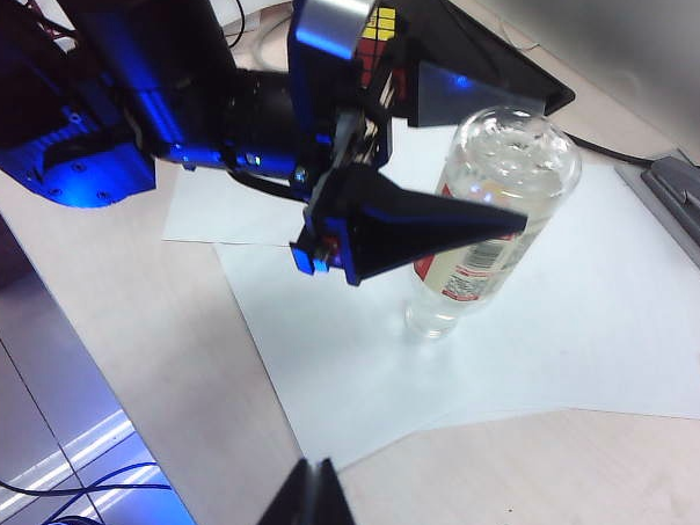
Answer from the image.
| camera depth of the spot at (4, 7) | 21.9 centimetres. |
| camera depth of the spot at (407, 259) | 25.5 centimetres. |
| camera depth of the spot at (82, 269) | 42.6 centimetres. |
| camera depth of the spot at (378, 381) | 39.6 centimetres. |
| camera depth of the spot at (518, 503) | 35.9 centimetres. |
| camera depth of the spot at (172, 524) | 107.6 centimetres. |
